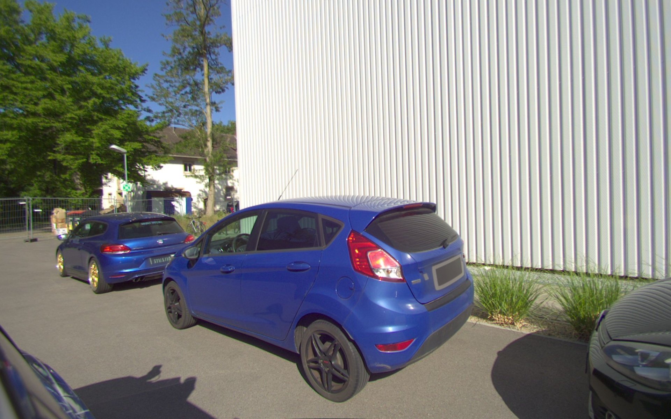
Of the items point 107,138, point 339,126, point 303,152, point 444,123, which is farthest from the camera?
point 107,138

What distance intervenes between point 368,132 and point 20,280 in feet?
25.4

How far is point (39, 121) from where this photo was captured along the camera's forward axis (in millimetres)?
21269

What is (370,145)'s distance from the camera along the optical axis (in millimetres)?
7803

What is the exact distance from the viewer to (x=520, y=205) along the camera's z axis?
5796 millimetres

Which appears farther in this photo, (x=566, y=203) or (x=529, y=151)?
(x=529, y=151)

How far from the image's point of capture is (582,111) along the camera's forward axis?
202 inches

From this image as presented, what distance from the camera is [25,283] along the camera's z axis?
6.82 metres

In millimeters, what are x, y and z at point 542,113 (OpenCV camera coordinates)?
(3384, -1466, 5546)

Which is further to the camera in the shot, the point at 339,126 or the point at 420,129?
the point at 339,126

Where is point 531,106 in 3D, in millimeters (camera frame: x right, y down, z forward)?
(3249, -1600, 5638)

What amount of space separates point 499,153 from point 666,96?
7.02 ft

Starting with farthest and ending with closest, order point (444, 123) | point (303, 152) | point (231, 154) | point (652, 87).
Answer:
point (231, 154) > point (303, 152) > point (444, 123) > point (652, 87)

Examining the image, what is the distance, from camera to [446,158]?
6.63 meters

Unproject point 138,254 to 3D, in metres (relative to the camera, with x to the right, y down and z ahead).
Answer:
(-3.29, 0.77, 5.99)

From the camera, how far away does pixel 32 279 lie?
23.6ft

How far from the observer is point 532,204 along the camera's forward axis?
5.70m

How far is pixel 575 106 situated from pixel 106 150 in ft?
78.8

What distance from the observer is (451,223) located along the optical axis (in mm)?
2727

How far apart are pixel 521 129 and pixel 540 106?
427 mm

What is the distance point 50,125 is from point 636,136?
27341 mm

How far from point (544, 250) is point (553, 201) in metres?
0.76
